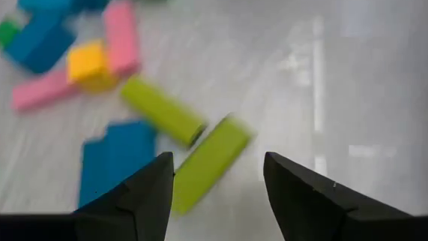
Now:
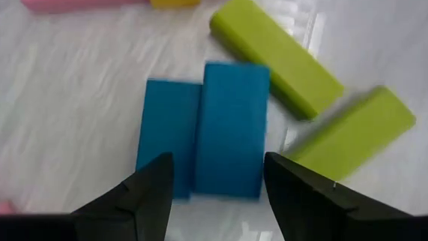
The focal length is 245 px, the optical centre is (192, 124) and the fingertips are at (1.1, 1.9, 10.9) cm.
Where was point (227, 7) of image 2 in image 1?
[128, 85]
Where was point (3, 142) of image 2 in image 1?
[4, 200]
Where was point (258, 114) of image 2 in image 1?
[144, 153]
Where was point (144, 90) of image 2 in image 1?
[82, 152]
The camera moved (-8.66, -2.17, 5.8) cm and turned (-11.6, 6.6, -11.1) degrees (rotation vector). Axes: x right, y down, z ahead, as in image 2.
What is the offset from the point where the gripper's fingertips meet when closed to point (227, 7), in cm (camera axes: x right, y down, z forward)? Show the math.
In image 1: (128, 85)
Lens distortion: small
With the camera's turn undone = (128, 85) rotated by (11.6, -6.6, 11.1) degrees = (107, 13)
Disparity in x = 107 − 227 = -120 px
Pixels from centre = 107 − 192 = -85 px
Depth = (focal length × move right − pixels from centre × move ahead) / disparity = (245 × (-8.66) − (-85) × 5.8) / (-120) = (-2121.7 − (-493)) / (-120) = -1628.7 / (-120) = 13.6 cm
Right of the camera = (x − centre x) × depth / focal length = (227 − 192) × 13.6 / 245 = 1.9 cm
Down from the camera = (y − centre y) × depth / focal length = (7 − 124) × 13.6 / 245 = -6.5 cm
From the fingertips = (right, down, depth) − fingertips = (1.9, -6.5, 13.6) − (1.1, 1.9, 10.9) = (0.8, -8.4, 2.7) cm
Between the fingers? no
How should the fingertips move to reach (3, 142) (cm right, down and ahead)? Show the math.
In image 1: (4, 200)
Lens distortion: small
With the camera's turn undone = (4, 200) rotated by (11.6, -6.6, 11.1) degrees = (-46, 111)
Disparity in x = -46 − 3 = -49 px
Pixels from centre = -46 − 192 = -238 px
Depth = (focal length × move right − pixels from centre × move ahead) / disparity = (245 × (-8.66) − (-238) × 5.8) / (-49) = (-2121.7 − (-1380.4)) / (-49) = -741.3 / (-49) = 15.1 cm
Right of the camera ≈ -11.8 cm
Down from the camera ≈ 1.1 cm
From the fingertips = (right, down, depth) − fingertips = (-11.8, 1.1, 15.1) − (1.1, 1.9, 10.9) = (-12.9, -0.8, 4.2) cm
Between the fingers? no
